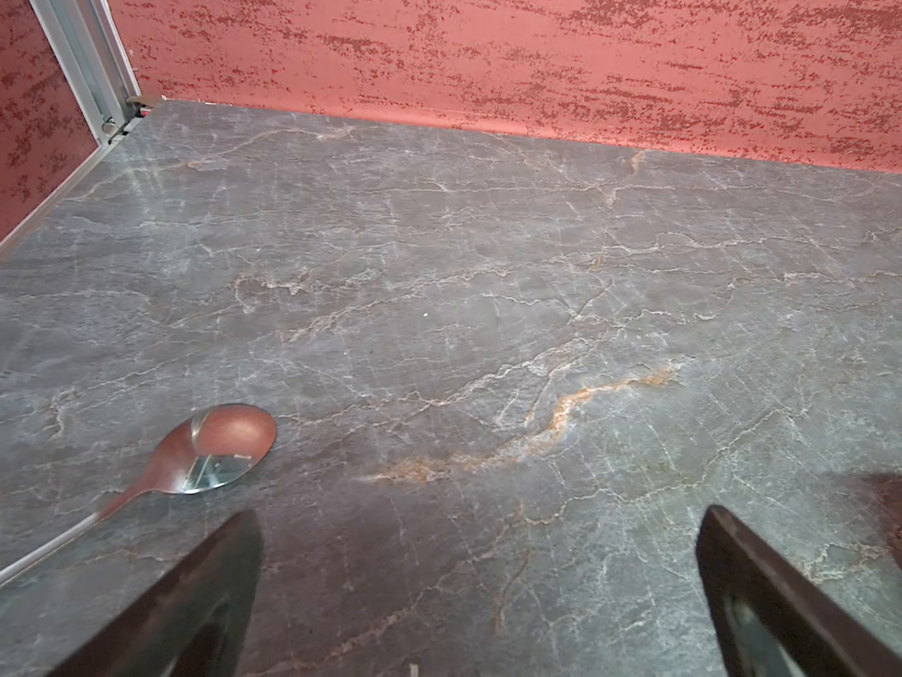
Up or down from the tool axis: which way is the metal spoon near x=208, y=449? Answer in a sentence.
For pointing at the metal spoon near x=208, y=449, the required vertical shift in gripper coordinates is down.
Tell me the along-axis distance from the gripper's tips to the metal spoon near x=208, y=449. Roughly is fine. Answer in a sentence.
The gripper's remaining advance to be level with the metal spoon near x=208, y=449 is 76 mm.
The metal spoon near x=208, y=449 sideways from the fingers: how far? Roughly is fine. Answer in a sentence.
The left-right offset of the metal spoon near x=208, y=449 with respect to the end effector is 111 mm left.
